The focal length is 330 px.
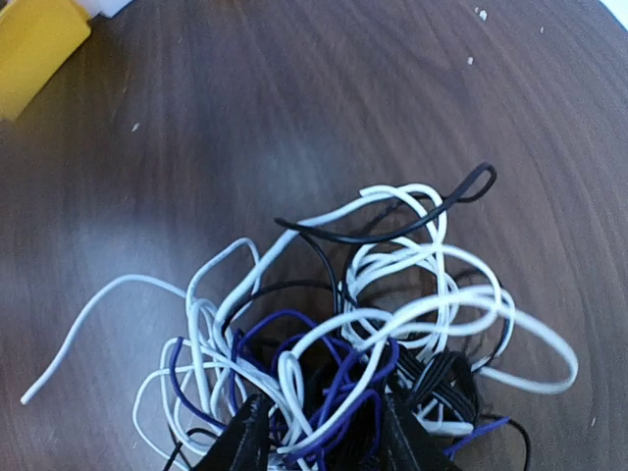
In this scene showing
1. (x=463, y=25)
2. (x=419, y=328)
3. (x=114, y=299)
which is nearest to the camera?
(x=419, y=328)

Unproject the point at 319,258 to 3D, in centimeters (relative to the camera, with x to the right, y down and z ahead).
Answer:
(0.0, 1.1, 13.9)

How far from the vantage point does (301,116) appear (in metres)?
0.160

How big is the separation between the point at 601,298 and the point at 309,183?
0.159 m

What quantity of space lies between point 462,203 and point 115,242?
0.171 m

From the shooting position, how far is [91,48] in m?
0.199

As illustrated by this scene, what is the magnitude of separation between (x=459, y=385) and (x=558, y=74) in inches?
7.72

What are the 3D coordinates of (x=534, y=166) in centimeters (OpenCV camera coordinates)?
(11.0, -3.4, 14.4)

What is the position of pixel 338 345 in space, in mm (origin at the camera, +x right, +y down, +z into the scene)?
(7, 43, 122)

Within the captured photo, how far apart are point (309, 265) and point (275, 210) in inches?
1.16

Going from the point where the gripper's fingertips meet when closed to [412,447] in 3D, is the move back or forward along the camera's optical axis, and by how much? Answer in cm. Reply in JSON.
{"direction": "back", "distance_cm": 3.0}

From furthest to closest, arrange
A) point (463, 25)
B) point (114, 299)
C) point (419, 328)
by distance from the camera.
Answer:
point (463, 25) > point (114, 299) > point (419, 328)

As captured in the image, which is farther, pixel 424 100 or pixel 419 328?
pixel 424 100

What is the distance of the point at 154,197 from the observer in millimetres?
154

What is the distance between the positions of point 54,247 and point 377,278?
0.180m

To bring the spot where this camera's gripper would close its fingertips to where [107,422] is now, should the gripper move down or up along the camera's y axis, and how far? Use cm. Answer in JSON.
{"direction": "down", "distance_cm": 4.0}

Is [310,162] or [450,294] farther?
[310,162]

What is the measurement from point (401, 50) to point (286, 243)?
129 mm

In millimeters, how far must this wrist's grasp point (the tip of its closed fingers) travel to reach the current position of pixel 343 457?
29

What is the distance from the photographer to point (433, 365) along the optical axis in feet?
0.362

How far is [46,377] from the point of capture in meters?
0.133

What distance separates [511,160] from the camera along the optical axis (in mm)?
146

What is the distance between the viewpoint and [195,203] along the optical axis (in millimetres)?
151

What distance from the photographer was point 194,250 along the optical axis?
14.5 centimetres

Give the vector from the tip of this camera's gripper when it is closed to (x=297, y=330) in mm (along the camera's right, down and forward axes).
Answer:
(-10, -15, 40)

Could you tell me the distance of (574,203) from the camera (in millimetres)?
137

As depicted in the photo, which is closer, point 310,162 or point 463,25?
point 310,162
